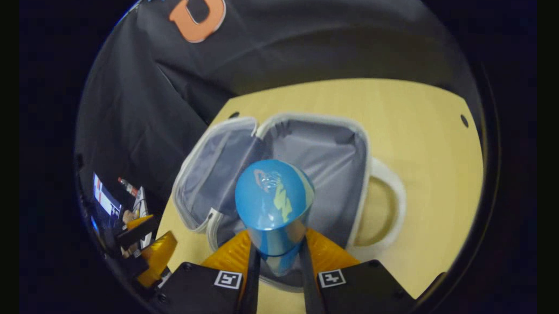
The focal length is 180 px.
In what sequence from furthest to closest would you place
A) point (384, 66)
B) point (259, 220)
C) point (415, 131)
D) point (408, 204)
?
point (384, 66) → point (415, 131) → point (408, 204) → point (259, 220)

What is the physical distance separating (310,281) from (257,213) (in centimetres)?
5.4

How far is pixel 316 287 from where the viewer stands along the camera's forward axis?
0.204ft

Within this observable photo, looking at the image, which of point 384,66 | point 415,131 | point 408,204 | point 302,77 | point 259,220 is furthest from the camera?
point 302,77

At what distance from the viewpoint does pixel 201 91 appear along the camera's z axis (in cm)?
58.3

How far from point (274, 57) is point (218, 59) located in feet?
0.618

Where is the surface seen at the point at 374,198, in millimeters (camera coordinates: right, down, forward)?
(166, 78, 267)

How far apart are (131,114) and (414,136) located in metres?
0.981

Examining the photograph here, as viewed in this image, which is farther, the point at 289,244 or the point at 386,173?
the point at 386,173

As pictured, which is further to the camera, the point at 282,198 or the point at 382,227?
the point at 382,227

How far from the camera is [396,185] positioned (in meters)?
0.254

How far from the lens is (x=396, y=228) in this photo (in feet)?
0.712

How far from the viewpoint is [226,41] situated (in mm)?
442

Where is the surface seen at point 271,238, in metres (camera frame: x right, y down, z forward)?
(-0.004, 0.044, 0.076)

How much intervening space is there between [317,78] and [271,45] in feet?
0.714

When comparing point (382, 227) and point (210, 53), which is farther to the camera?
point (210, 53)

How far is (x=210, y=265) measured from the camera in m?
0.081

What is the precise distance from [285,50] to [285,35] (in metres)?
0.066

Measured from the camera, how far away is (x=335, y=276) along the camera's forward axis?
6.7 cm

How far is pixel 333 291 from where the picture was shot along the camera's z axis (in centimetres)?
5.5

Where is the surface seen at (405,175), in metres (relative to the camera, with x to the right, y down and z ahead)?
(0.226, 0.034, 0.259)

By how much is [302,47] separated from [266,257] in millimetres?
645

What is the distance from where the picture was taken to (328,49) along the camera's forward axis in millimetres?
485
